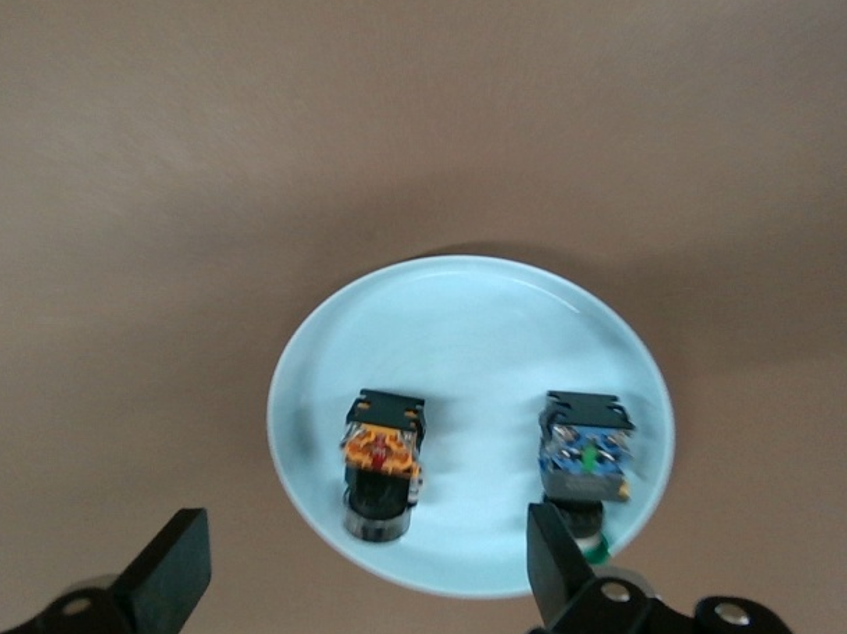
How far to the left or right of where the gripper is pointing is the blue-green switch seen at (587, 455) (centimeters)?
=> That's 8.7 cm to the right.
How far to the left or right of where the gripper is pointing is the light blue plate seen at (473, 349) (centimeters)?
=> That's 4.1 cm to the right.
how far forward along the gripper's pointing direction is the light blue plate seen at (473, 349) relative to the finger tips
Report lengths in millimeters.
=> About 86 mm.
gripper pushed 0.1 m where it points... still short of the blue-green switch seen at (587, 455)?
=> no
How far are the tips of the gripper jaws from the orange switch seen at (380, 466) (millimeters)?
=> Approximately 81 mm.
